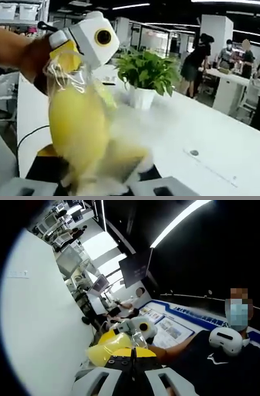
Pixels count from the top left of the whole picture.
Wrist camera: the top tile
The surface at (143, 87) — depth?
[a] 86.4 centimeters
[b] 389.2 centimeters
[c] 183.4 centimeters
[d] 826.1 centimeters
[a] 86.4 centimeters
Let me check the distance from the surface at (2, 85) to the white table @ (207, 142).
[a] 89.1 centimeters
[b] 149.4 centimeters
[b] 149.4 centimeters
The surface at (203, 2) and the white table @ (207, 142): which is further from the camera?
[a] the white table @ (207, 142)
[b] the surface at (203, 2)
[b] the surface at (203, 2)
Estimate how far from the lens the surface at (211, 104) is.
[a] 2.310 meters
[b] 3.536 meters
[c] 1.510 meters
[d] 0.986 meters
[b] 3.536 meters
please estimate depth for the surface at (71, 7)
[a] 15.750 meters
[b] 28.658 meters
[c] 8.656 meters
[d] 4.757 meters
[d] 4.757 meters
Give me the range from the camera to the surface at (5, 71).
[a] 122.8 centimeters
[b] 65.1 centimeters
[a] 122.8 centimeters
